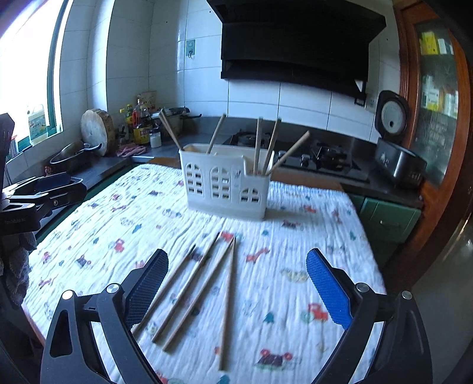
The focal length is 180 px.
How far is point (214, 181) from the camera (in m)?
0.37
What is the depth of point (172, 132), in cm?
32.6
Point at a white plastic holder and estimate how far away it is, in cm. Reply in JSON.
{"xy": [220, 183], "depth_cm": 36.7}
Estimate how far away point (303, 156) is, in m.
0.76
